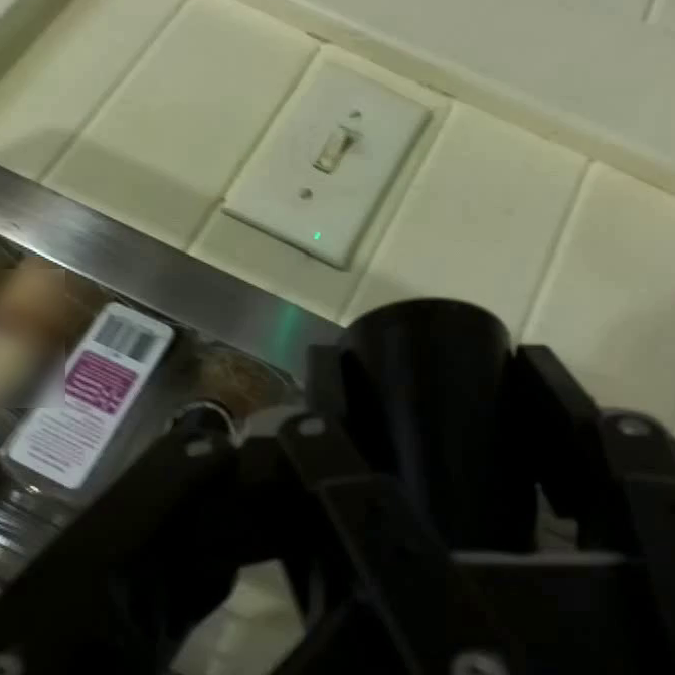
With one ping from a sonar on the camera, would it pick up the echo off the dark cylinder seen at (420, 359) after the one off the light switch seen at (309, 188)?
=> No.
Which way does the light switch slide in the picture if it's pulled toward the dark cylinder seen at (420, 359), left or right?
=> Right.
Would moving the dark cylinder seen at (420, 359) a bit to the right, as the camera sees it, bring it sideways closer to the light switch?
=> No.
In top-left-origin pixel coordinates, would checking whether the y of the dark cylinder seen at (420, 359) is below the y of the light switch numerically return true?
=> No.
Scrolling through this picture from its upper end, which of the light switch or the dark cylinder seen at (420, 359) do you come across first?
=> The light switch.
If this were one lens of a stereo pair, which would show the larger disparity between left and right images: the light switch or the dark cylinder seen at (420, 359)?
=> The dark cylinder.
